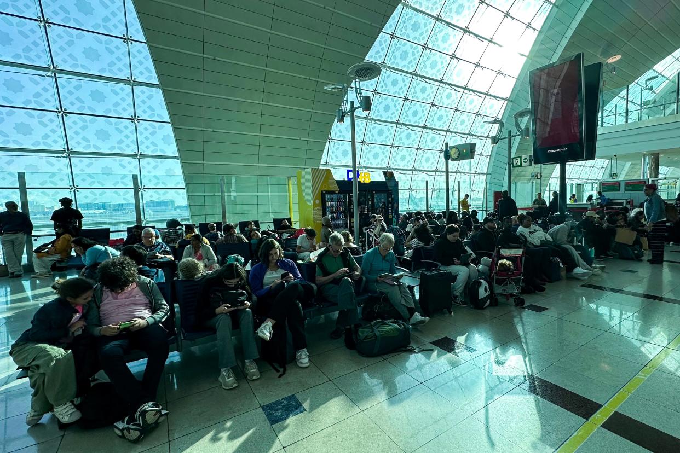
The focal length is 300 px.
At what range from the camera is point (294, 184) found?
15.0 metres

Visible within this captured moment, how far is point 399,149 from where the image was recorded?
20.0 meters

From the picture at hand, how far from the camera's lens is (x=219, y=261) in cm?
615

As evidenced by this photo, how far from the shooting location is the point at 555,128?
32.3 feet

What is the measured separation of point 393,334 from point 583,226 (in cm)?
802

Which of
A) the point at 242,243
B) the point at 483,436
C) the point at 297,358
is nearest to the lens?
the point at 483,436

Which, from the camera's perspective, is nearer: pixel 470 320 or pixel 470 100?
pixel 470 320

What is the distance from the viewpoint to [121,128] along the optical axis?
12.6 metres

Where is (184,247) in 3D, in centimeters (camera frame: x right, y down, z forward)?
(-347, 47, 670)

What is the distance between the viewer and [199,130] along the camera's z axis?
47.5ft

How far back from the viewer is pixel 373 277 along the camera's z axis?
14.2 ft

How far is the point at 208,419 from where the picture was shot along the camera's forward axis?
98.3 inches

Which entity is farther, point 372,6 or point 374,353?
point 372,6

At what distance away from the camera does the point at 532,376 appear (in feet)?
9.62

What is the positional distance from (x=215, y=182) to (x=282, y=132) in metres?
4.45

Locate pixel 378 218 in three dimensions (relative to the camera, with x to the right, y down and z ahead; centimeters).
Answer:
(112, -25, 875)

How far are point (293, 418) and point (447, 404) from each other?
1.31 metres

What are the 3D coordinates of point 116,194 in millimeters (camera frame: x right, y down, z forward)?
(-8991, -1291, 12133)

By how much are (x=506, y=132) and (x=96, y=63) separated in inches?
1052

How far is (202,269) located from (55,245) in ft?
24.9

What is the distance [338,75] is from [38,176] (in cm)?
1302

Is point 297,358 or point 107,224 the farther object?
point 107,224

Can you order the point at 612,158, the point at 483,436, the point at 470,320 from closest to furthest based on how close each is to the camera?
the point at 483,436 → the point at 470,320 → the point at 612,158
